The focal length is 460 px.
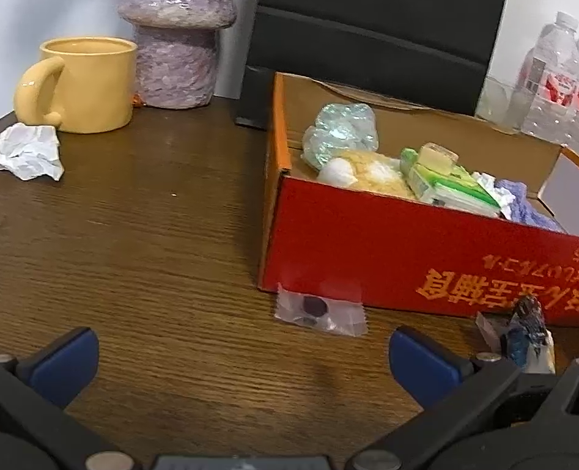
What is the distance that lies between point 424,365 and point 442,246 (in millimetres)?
122

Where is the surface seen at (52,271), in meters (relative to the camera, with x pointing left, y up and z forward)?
(0.129, -0.021, 0.227)

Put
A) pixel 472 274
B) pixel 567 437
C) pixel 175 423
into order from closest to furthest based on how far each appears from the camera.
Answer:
1. pixel 567 437
2. pixel 175 423
3. pixel 472 274

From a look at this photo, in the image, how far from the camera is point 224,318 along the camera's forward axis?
0.746ft

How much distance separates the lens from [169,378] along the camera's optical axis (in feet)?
0.617

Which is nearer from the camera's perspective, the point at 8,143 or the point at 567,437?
the point at 567,437

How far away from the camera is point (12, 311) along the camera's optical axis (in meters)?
0.194

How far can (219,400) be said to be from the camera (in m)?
0.184

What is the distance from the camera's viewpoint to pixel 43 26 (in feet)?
1.717

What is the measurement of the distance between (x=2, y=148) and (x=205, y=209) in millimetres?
170

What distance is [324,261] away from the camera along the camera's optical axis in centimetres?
23.5

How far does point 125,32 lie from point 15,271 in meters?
0.433

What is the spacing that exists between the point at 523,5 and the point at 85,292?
2.016 feet

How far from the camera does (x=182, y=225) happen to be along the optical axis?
29.2 cm

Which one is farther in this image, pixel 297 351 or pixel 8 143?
pixel 8 143

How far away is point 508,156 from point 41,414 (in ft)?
1.595

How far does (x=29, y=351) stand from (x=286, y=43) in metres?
0.378

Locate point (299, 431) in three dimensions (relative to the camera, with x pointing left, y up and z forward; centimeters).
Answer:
(-0.5, -8.2, 17.8)

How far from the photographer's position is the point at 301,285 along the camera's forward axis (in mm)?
244

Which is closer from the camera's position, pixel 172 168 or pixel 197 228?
pixel 197 228

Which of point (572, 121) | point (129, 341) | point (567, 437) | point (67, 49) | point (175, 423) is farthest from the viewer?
point (572, 121)

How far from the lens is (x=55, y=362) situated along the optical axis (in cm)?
10.2

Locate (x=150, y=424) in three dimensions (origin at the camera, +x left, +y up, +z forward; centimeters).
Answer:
(5.4, -7.7, 16.6)
